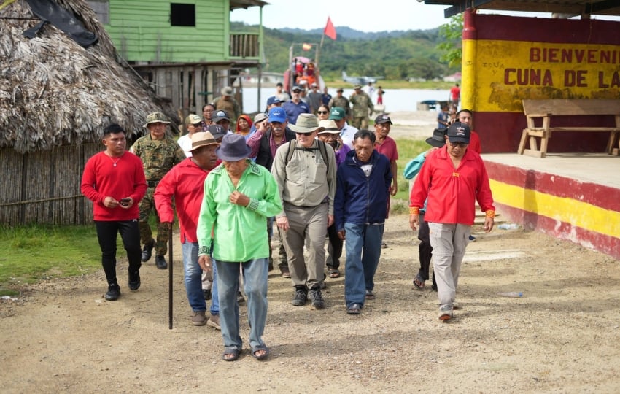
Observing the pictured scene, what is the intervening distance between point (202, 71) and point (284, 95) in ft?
13.3

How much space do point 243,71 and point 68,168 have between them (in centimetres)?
2224

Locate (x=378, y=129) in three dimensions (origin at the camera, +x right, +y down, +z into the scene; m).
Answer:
(0.85, -0.83, 9.12)

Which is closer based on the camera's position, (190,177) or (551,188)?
(190,177)

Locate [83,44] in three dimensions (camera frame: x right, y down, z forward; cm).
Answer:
(-386, -260, 1267)

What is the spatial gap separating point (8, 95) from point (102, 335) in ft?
18.0

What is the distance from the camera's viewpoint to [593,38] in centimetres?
1269

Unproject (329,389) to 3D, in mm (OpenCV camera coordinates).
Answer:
(136, 1349, 5219)

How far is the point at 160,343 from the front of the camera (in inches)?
245

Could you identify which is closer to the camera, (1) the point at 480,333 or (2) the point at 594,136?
(1) the point at 480,333

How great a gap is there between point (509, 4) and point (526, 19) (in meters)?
0.65

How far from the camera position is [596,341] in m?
6.12

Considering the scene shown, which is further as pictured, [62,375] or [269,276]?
[269,276]

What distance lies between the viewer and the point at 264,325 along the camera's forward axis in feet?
19.6

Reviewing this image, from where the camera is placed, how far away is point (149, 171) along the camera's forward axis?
849 cm

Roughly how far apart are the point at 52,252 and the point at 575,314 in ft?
21.1

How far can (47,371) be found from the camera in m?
5.62

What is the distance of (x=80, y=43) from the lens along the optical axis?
12.6 metres

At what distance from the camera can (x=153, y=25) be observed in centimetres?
2684

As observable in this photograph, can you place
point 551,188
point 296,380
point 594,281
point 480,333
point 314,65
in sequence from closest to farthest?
point 296,380
point 480,333
point 594,281
point 551,188
point 314,65

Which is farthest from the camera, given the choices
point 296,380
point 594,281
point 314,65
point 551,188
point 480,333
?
point 314,65

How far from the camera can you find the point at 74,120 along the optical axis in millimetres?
10703

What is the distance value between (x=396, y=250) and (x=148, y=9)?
19635 mm
